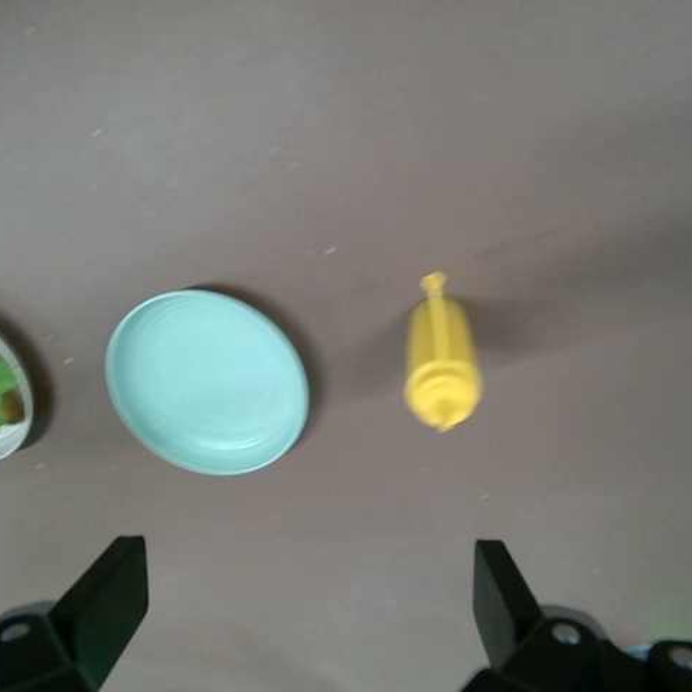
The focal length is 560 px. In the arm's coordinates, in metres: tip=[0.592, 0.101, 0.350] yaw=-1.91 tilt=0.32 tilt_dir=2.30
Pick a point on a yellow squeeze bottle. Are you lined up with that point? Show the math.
Yellow squeeze bottle: pixel (444, 381)
Going straight down, the gripper lands at: (399, 262)
Gap right in the image ≈ 0.040 m
Gap up in the image ≈ -0.041 m
Image right, in the arm's axes = (cos(yaw), sin(yaw)) = (cos(-1.91), sin(-1.91)) = (-0.333, -0.943)
Image up, in the arm's axes = (-sin(yaw), cos(yaw)) = (0.943, -0.333)
Move = gap right × image right + gap up × image up = 0.040 × (-0.333, -0.943) + (-0.041) × (0.943, -0.333) = (-0.052, -0.024) m
New position = tip + move = (0.592, 0.101) + (-0.052, -0.024) = (0.540, 0.077) m
Length of the move = √((-0.052)² + (-0.024)²) = 0.057 m
Lined up (within 0.02 m)? 0.057 ≥ 0.02, so no
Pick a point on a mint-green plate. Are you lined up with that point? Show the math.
Mint-green plate: pixel (208, 382)
Going straight down, the gripper lands at: (399, 262)
Gap right in the image ≈ -0.188 m
Gap up in the image ≈ -0.126 m
Image right, in the arm's axes = (cos(yaw), sin(yaw)) = (cos(-1.91), sin(-1.91)) = (-0.333, -0.943)
Image up, in the arm's axes = (-sin(yaw), cos(yaw)) = (0.943, -0.333)
Move = gap right × image right + gap up × image up = -0.188 × (-0.333, -0.943) + (-0.126) × (0.943, -0.333) = (-0.056, 0.219) m
New position = tip + move = (0.592, 0.101) + (-0.056, 0.219) = (0.536, 0.320) m
Length of the move = √((-0.056)² + 0.219²) = 0.226 m
Lined up (within 0.02 m)? 0.226 ≥ 0.02, so no
